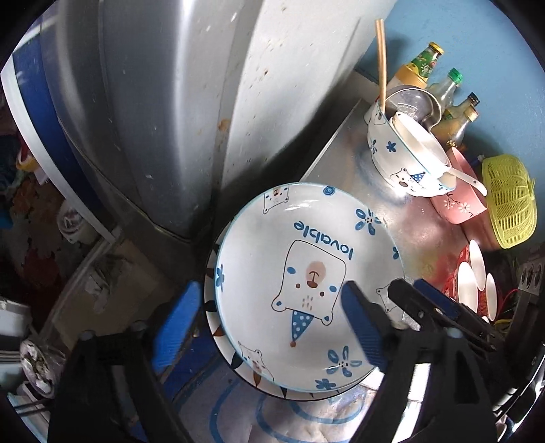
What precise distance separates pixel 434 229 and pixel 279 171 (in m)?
0.328

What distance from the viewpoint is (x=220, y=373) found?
0.148m

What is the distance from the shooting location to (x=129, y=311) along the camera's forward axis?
0.715m

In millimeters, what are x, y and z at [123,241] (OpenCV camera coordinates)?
(-724, 70, 830)

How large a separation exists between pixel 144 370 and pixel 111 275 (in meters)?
1.010

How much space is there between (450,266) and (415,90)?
33.0 cm

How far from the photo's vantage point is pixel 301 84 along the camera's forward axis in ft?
0.588

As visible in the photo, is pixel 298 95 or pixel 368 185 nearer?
pixel 298 95

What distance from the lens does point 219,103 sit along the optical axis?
0.325ft

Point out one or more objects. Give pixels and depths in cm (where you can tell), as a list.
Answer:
- white plate [306, 238]: 19.7 cm
- yellow basket [507, 201]

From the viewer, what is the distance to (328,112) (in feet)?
1.497

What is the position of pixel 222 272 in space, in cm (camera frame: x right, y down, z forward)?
(-3.5, 3.2, 14.3)

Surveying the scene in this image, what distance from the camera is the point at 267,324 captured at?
0.155m

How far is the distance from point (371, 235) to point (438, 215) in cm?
29.7

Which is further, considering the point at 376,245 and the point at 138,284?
the point at 138,284

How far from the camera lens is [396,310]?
177 mm

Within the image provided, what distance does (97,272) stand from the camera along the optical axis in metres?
0.716

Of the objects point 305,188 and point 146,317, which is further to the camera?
point 146,317
